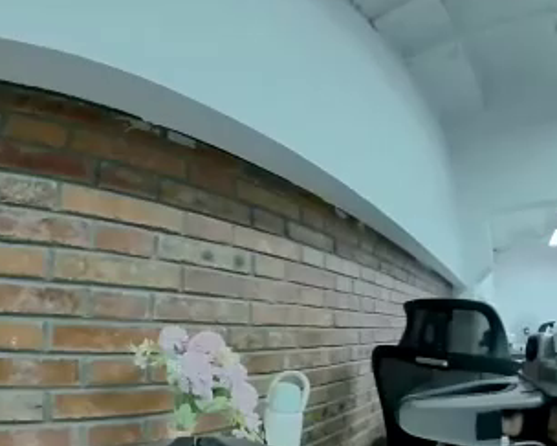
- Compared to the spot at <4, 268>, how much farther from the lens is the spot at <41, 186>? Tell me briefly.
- Around 2.9 in, I think.
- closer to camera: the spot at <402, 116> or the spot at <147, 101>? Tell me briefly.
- The spot at <147, 101>, it seems.
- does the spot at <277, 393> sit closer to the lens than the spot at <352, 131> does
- Yes
